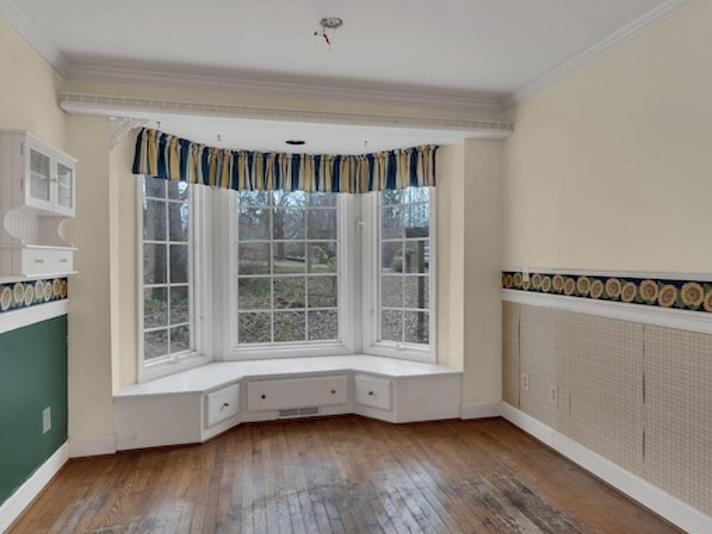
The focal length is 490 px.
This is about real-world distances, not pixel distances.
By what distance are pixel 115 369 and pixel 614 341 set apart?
10.6 feet

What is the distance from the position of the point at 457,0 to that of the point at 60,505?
3354 millimetres

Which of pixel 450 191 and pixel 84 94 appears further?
pixel 450 191

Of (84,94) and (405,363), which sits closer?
(84,94)

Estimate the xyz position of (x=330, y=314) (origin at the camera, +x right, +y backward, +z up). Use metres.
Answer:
(-0.24, -4.75, -0.46)

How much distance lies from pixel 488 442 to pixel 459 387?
1.86 ft

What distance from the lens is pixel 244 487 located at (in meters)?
2.93

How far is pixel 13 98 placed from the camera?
2584mm

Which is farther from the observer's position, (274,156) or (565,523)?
(274,156)

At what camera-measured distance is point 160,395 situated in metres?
3.49

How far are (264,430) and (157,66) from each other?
269cm

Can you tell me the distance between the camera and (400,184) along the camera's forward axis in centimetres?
439

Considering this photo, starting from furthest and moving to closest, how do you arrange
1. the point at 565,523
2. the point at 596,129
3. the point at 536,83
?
the point at 536,83
the point at 596,129
the point at 565,523

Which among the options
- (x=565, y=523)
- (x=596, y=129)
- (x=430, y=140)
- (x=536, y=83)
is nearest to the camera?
(x=565, y=523)

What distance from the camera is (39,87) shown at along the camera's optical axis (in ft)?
9.54

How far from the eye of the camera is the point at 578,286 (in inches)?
122

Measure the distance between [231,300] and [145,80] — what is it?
195cm

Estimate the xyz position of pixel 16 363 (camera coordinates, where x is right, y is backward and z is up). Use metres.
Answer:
(-1.76, -2.63, -0.50)

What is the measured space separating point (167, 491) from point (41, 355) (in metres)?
1.07

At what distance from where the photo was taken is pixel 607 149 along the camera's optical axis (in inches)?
112

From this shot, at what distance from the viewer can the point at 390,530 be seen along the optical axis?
2446 millimetres

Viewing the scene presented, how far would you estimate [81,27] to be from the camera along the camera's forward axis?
273cm

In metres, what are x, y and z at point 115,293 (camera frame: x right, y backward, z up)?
(-1.65, -3.48, -0.18)
